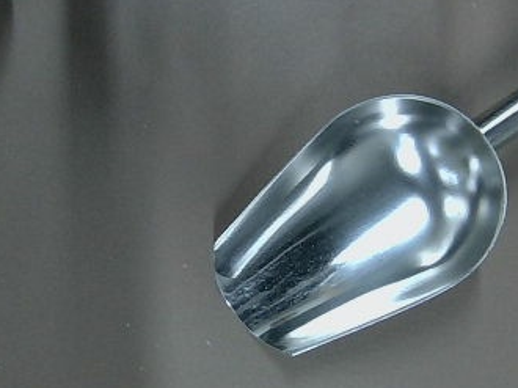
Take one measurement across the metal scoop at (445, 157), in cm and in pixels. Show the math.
Real span ≈ 8.0 cm
Edges: (417, 95), (488, 251)
Apparent span = sqrt((488 - 417)^2 + (251 - 95)^2) = 171 px
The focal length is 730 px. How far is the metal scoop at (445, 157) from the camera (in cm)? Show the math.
Distance = focal length * real span / apparent span = 730 * 8.0 / 171 = 34.2 cm
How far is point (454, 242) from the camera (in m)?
0.35
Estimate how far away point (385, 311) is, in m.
0.35
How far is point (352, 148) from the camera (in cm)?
35.0
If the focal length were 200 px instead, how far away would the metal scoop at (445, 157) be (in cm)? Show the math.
Distance = focal length * real span / apparent span = 200 * 8.0 / 171 = 9.4 cm
